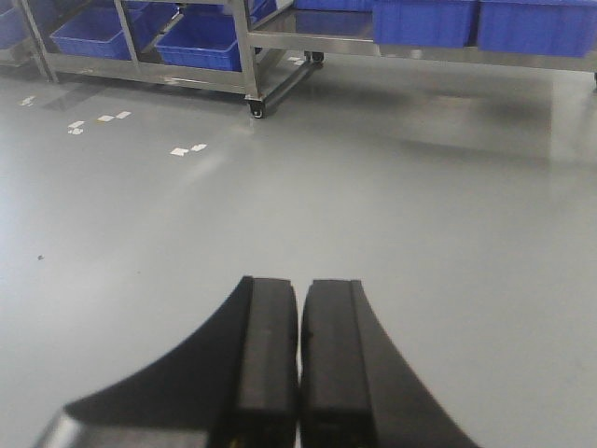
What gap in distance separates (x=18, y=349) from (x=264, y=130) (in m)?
1.28

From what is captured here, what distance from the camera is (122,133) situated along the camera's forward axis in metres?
2.17

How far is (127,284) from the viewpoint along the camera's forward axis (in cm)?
137.7

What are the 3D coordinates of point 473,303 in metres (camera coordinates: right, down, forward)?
(0.494, 0.264, 1.221)

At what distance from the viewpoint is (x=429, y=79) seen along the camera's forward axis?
7.951ft

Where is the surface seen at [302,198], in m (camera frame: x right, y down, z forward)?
(0.063, -0.018, 1.661)

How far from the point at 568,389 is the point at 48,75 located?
2.82 meters

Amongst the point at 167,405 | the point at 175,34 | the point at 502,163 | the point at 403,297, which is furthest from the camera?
the point at 175,34

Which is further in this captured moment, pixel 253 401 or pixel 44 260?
pixel 44 260

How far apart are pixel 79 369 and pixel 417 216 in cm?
107.9

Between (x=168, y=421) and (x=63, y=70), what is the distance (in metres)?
2.90

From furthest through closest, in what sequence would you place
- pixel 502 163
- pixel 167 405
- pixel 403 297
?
pixel 502 163 → pixel 403 297 → pixel 167 405

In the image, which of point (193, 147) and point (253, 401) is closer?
point (253, 401)

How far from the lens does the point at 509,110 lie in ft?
6.79

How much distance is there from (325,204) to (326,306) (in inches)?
59.42

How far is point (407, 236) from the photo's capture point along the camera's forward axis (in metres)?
1.45

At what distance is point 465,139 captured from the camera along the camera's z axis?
1897 millimetres

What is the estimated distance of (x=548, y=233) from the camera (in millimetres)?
1406

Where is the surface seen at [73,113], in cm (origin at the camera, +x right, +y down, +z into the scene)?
(-107.3, -45.6, 236.9)

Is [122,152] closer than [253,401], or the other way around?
[253,401]

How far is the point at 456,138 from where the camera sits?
1910mm

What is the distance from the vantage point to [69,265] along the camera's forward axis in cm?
146.2

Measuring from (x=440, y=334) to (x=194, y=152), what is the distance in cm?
125.8
